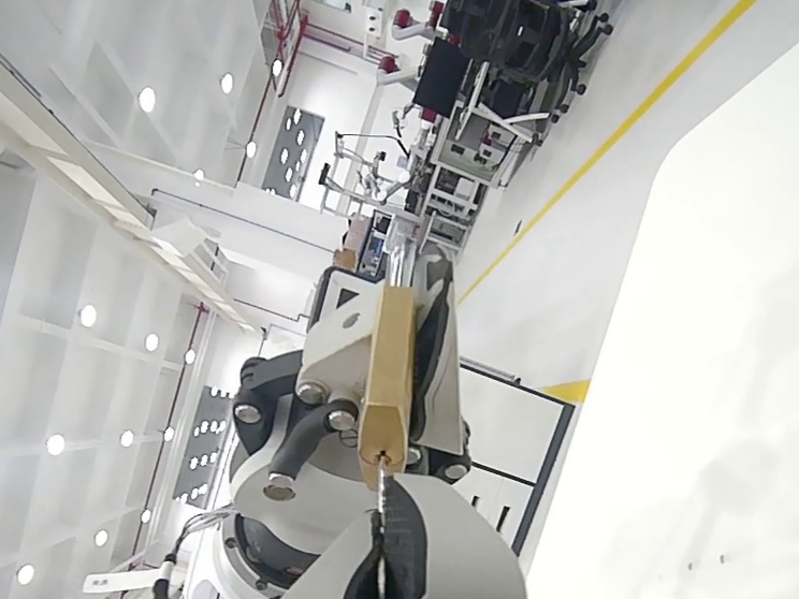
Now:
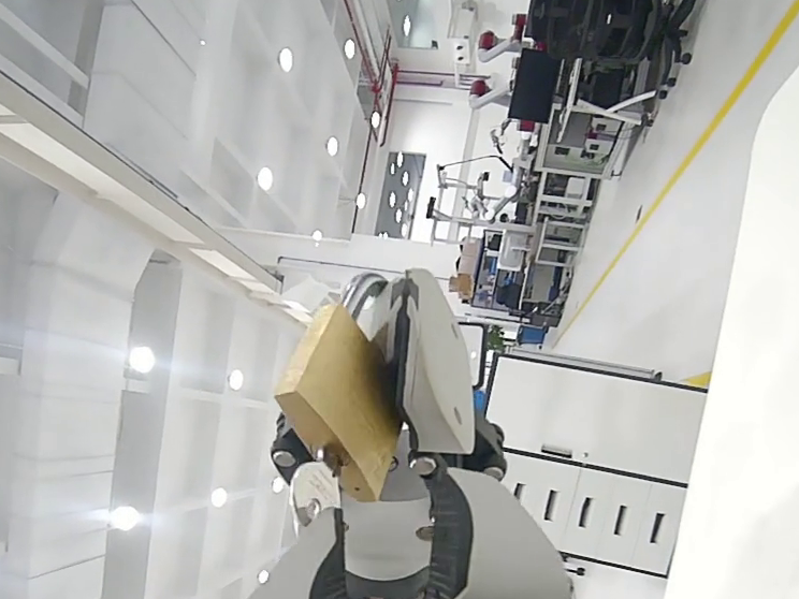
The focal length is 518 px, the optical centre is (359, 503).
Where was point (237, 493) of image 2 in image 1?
[78, 442]
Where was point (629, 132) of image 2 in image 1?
[520, 147]
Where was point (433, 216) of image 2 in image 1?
[325, 183]
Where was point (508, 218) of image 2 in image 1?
[399, 203]
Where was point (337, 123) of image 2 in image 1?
[235, 61]
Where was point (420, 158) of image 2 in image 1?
[318, 120]
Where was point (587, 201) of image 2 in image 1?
[474, 204]
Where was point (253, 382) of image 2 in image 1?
[109, 322]
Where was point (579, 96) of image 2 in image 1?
[481, 99]
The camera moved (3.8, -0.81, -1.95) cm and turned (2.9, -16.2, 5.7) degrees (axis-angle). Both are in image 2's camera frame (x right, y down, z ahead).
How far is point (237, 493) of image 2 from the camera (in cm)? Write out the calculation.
Match in image 1: (78, 442)
Lens distortion: too large to triangulate
Depth by eye ≈ 698.7 cm
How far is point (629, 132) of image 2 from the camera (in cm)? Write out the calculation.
Match in image 1: (520, 147)
Lens distortion: too large to triangulate
Depth by eye ≈ 473.7 cm
